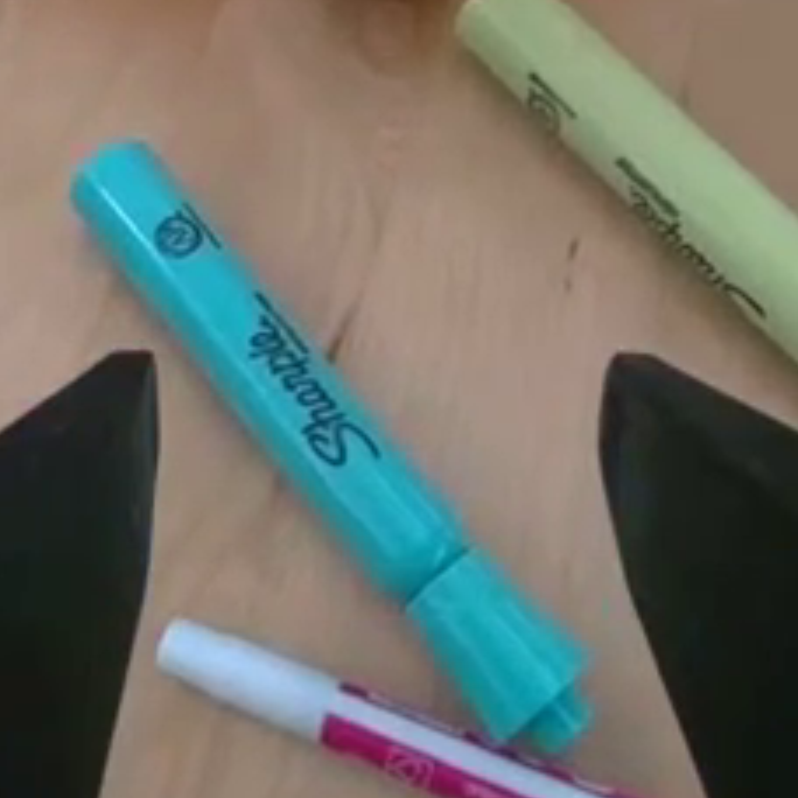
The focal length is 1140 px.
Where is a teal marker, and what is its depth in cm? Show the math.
Location: (316, 435)
Endpoints: (105, 147), (570, 744)
Size in the image = √((570 − 105)² + (744 − 147)²) = 757 px
Actual size ≈ 12.4 cm
Depth = focal length × actual size ÷ size in the image = 1140 × 12.4 ÷ 757 = 18.7 cm
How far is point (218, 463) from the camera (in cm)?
19.8
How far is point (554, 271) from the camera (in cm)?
20.4
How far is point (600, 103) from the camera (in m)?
0.200
